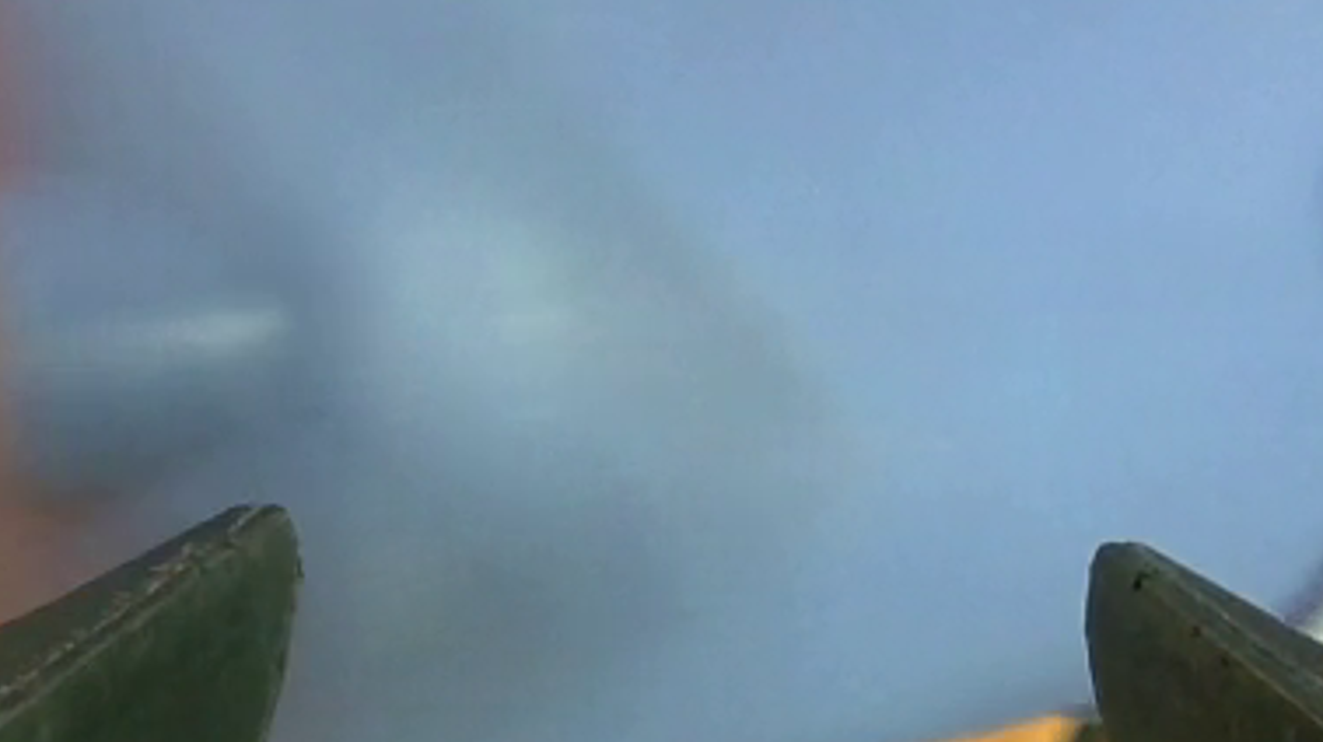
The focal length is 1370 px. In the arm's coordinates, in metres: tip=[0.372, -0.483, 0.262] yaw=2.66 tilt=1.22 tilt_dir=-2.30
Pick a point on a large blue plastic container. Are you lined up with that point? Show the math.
Large blue plastic container: at (726, 201)
Spot straight below the gripper: (541, 577)
Offset right in the picture ~ 0.018 m
Offset up in the picture ~ 0.051 m
Picture right, in the arm's axes = (cos(yaw), sin(yaw)) = (cos(2.66), sin(2.66)) = (-0.886, 0.463)
Picture up, in the arm's axes = (-sin(yaw), cos(yaw)) = (-0.463, -0.886)
Move = offset right * picture right + offset up * picture up = 0.018 * (-0.886, 0.463) + 0.051 * (-0.463, -0.886) = (-0.040, -0.037) m
Goal = tip + move = (0.372, -0.483) + (-0.040, -0.037) = (0.332, -0.520) m
Distance to move = sqrt((-0.040)**2 + (-0.037)**2) = 0.054 m
Lined up (within 0.02 m)? 0.054 >= 0.02, so no
